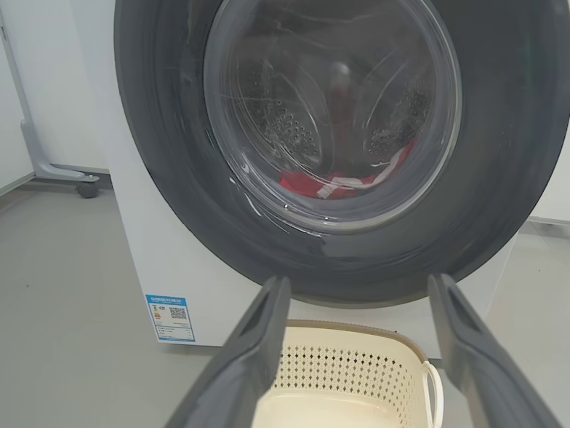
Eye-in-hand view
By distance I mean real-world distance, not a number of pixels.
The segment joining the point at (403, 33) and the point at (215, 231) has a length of 34.1cm.
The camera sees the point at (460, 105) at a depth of 40.9cm.
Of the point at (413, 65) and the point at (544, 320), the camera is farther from the point at (544, 320).
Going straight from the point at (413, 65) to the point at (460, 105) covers 7.6cm.
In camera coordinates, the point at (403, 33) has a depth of 41.4cm.
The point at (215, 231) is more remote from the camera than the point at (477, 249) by 15.0cm.
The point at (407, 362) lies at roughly 50.1cm from the camera.
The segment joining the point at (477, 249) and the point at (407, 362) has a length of 23.8cm.
